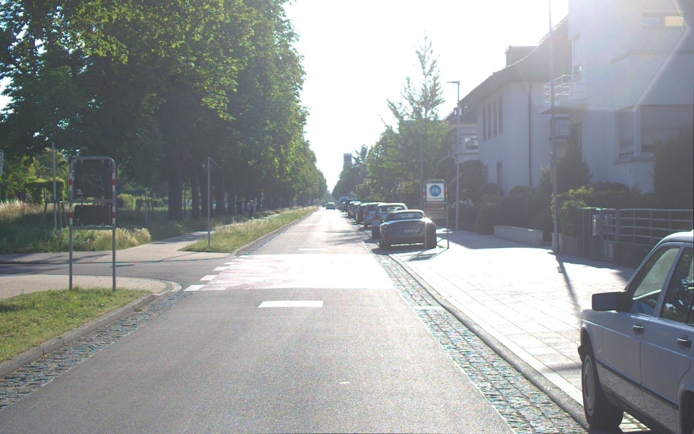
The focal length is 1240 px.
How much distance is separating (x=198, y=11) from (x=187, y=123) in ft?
155

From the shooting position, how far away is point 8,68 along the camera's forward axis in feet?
167

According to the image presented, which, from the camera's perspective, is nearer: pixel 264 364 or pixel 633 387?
pixel 633 387

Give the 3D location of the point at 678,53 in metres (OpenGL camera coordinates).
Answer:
(10.22, 4.83, -37.90)

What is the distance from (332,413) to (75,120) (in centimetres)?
3944

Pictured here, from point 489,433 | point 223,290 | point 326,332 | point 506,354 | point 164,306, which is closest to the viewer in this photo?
point 489,433

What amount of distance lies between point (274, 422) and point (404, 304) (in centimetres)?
1058

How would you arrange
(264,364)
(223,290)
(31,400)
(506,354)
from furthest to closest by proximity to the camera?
(223,290)
(506,354)
(264,364)
(31,400)

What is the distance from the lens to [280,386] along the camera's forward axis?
1045cm

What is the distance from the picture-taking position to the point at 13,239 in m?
36.5

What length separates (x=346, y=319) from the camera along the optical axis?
54.6 ft

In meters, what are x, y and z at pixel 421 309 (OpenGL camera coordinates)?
(1.14, -1.42, -18.41)

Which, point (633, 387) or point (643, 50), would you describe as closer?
point (633, 387)

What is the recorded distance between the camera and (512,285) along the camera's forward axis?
2186 cm

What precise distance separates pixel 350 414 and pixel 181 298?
39.9 ft

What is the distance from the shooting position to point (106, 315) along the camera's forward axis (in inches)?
658

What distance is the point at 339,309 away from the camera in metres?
18.2

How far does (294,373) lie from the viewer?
11.2 m

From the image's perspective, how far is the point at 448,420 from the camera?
887 cm

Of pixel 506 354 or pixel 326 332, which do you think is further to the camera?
pixel 326 332

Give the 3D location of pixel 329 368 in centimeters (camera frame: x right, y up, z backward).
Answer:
(-14, -144, -1149)

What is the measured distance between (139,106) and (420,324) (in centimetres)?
3505

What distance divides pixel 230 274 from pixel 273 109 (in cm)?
4320
